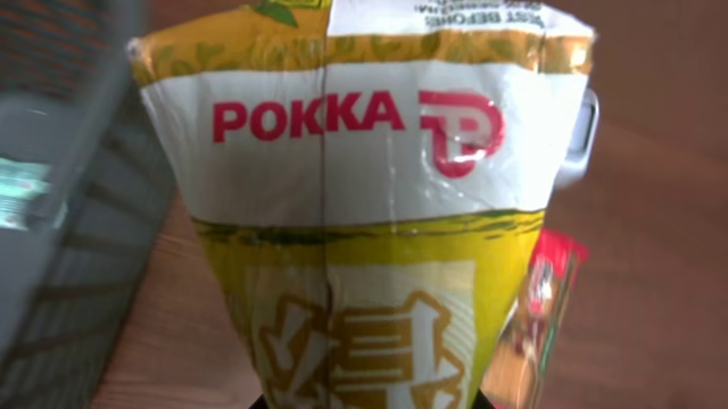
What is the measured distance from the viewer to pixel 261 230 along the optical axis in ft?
0.20

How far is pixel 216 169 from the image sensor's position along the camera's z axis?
0.195 feet

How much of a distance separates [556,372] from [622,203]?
0.30m

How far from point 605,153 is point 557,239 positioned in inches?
7.70

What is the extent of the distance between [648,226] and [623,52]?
0.925 ft

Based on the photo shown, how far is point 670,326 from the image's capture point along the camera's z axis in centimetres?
57.2

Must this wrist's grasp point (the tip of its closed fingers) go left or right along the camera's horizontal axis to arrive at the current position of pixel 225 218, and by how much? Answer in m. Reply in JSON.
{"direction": "left", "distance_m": 0.022}

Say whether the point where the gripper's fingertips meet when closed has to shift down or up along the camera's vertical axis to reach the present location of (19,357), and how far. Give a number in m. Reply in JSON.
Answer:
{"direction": "down", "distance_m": 0.067}

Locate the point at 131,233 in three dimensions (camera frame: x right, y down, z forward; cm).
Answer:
(-23.1, 2.7, 36.0)

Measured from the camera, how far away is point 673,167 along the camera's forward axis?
2.102ft

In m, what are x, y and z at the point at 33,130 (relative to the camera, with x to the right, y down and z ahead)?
(-0.386, -0.089, 0.425)

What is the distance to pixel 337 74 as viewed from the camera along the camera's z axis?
5.5cm

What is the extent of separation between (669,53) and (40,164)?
0.88m

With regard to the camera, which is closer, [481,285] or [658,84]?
[481,285]

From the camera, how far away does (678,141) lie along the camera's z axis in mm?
639

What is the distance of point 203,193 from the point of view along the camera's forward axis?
0.06m

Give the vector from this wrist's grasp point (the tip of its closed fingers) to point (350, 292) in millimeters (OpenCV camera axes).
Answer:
(-1, -20, -36)

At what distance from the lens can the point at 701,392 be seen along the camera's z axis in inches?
21.96

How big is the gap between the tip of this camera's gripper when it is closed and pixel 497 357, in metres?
0.45

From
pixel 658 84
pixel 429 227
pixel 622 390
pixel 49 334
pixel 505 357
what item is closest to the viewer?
pixel 429 227

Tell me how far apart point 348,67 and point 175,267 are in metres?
0.47

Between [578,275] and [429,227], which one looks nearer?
[429,227]

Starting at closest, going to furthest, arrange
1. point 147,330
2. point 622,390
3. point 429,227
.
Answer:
point 429,227
point 147,330
point 622,390

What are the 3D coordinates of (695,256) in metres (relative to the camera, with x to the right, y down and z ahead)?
(0.550, 0.084, 0.610)

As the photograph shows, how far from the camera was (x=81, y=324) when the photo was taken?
1.040 feet

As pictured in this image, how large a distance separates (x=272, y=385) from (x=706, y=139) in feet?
2.73

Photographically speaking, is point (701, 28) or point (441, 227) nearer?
point (441, 227)
